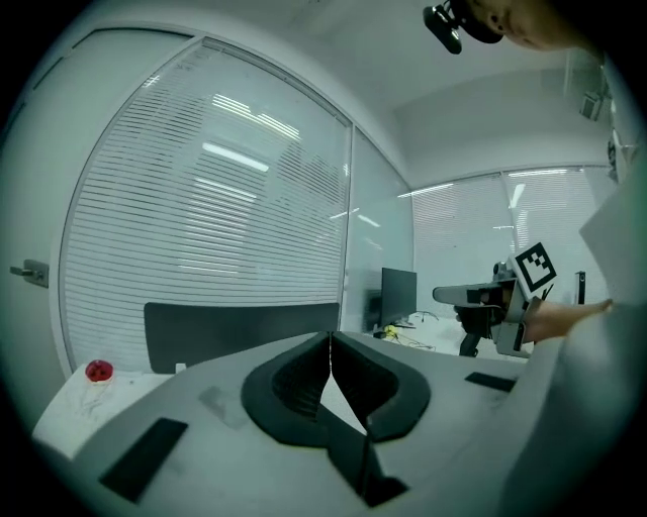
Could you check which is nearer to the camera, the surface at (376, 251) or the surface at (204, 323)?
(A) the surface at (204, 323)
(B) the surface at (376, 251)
(A)
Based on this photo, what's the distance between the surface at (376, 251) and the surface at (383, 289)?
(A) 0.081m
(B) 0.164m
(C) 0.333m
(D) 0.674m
(C)
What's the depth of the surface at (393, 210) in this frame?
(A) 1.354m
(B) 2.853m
(A)
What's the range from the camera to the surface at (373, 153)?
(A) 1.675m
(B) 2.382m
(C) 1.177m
(C)
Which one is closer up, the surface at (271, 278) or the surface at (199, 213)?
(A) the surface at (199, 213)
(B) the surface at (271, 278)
(A)
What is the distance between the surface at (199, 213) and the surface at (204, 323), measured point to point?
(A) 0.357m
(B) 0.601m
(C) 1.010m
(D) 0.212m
(A)
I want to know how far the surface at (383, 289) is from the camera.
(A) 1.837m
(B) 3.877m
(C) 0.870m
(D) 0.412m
(C)
